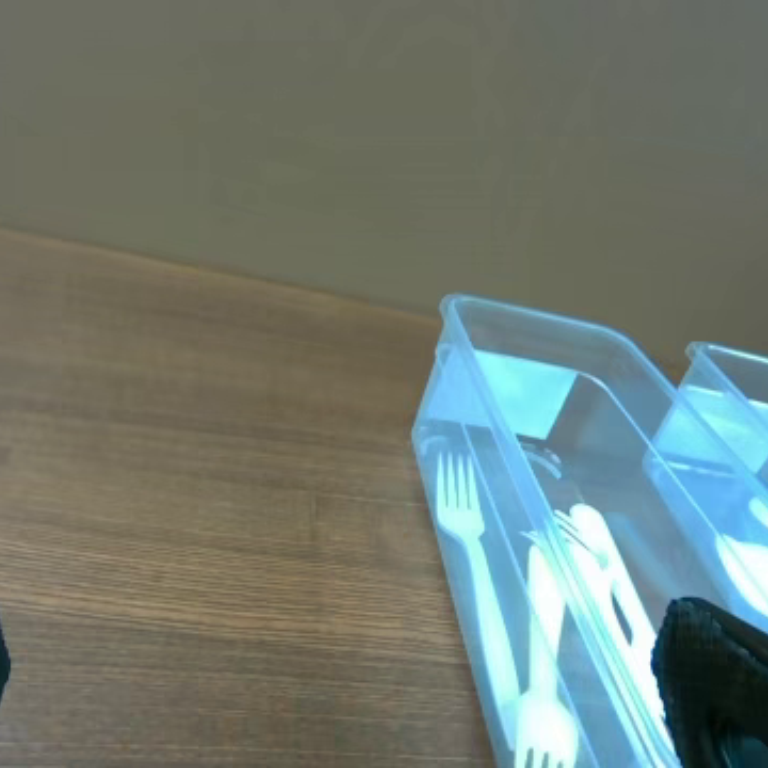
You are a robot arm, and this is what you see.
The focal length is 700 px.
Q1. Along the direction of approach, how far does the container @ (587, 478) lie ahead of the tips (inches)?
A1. 13.1

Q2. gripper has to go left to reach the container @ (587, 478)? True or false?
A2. False

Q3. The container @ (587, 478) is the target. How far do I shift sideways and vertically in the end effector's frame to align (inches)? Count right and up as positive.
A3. 6.9, -7.8

